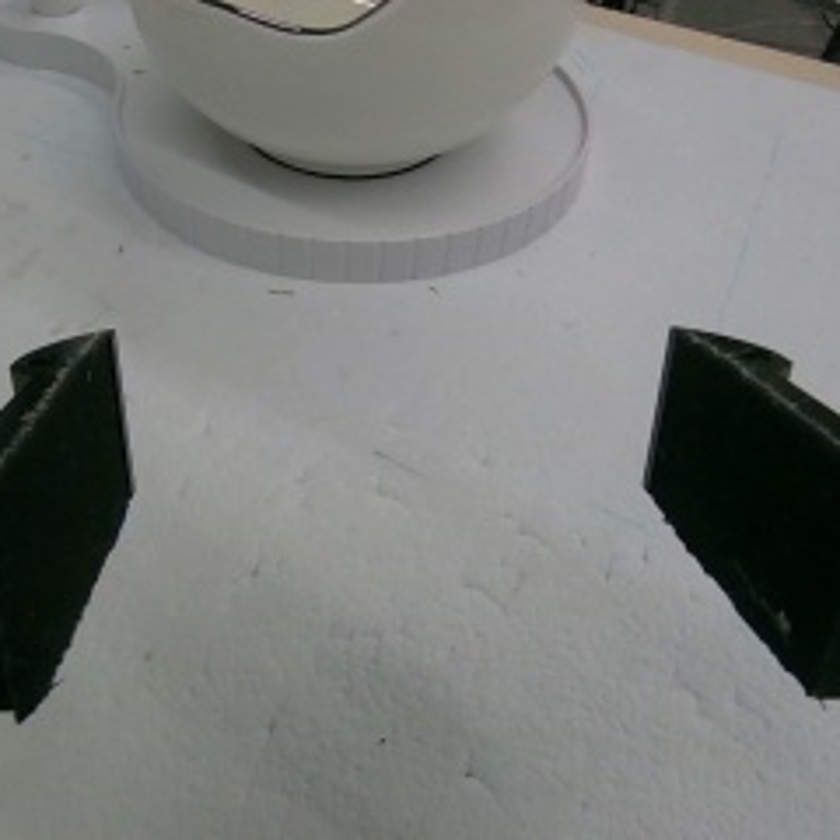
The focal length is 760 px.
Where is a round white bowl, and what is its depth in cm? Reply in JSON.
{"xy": [362, 96], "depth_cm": 19.2}
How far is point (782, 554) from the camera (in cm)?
8.6
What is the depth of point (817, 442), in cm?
8.1
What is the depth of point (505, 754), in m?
0.14
